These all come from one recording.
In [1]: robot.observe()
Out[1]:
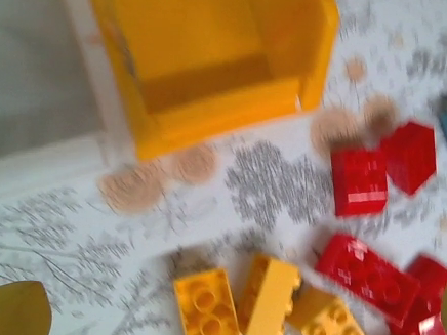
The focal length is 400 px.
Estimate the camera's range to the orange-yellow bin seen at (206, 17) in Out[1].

Approx. 273 millimeters

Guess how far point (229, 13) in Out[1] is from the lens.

Approx. 277 millimeters

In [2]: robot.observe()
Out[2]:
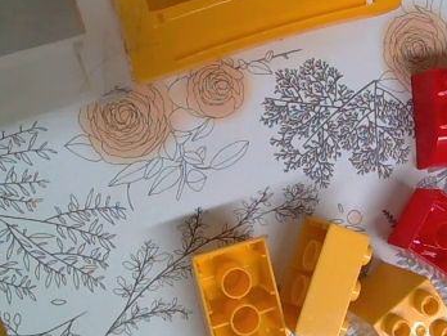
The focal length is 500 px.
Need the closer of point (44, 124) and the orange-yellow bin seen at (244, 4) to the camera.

The orange-yellow bin seen at (244, 4)

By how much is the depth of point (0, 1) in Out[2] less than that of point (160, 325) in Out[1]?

39 millimeters

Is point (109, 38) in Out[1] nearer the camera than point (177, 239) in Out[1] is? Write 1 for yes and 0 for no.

1

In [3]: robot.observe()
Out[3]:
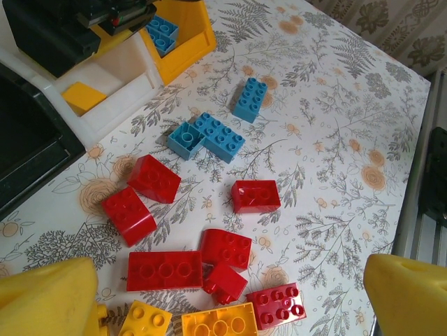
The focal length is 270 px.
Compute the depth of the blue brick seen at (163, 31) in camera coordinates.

Approx. 382 millimeters

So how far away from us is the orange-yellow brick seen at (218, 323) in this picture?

Approx. 232 millimeters

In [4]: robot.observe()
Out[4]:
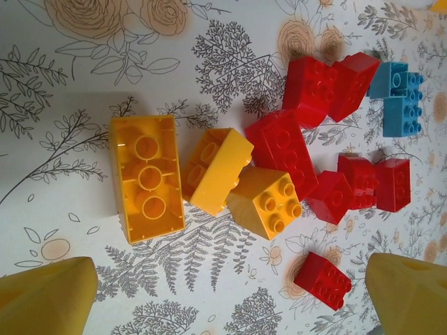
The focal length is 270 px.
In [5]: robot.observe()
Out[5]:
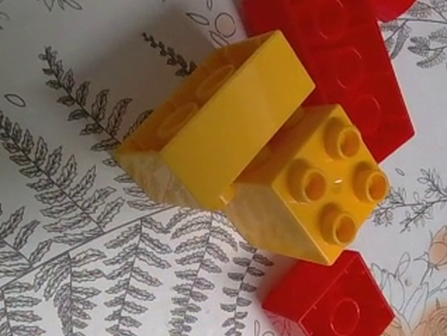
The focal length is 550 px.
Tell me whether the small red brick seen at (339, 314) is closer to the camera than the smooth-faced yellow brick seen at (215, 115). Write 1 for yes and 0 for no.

0

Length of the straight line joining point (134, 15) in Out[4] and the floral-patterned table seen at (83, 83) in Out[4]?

Approx. 48 millimeters

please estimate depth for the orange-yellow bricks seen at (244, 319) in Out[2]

Approx. 210 millimeters

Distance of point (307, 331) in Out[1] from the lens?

Approx. 231 millimeters

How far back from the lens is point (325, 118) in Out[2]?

Approx. 237 millimeters

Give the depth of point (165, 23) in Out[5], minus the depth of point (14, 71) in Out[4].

38 millimeters

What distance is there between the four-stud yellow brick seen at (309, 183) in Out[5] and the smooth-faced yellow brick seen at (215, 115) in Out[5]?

Approx. 30 millimeters

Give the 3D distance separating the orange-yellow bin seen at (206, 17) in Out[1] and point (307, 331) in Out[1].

Approx. 211 millimeters

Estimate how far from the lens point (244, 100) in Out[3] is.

Approx. 364 millimeters

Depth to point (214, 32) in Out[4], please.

Approx. 174 millimeters

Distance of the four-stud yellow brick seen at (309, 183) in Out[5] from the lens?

Approx. 142 millimeters

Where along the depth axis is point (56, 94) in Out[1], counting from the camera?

Approx. 250 millimeters

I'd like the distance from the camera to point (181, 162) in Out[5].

Approx. 131 millimeters

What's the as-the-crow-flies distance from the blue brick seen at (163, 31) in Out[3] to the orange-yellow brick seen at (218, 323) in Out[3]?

Approx. 369 millimeters

